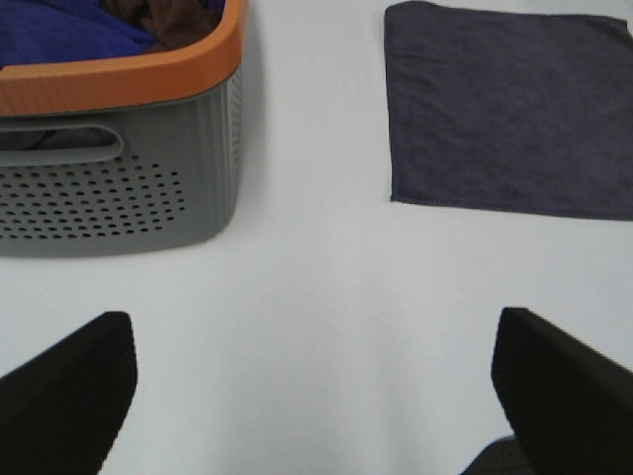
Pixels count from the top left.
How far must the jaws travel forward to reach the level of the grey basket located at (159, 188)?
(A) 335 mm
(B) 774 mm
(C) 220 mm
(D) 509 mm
(C)
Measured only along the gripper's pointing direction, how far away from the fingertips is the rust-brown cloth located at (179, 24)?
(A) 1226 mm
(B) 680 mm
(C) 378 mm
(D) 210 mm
(C)
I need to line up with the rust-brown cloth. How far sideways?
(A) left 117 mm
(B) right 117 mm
(A)
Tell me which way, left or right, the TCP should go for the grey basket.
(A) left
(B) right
(A)
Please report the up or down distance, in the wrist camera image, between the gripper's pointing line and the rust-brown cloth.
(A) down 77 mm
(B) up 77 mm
(B)
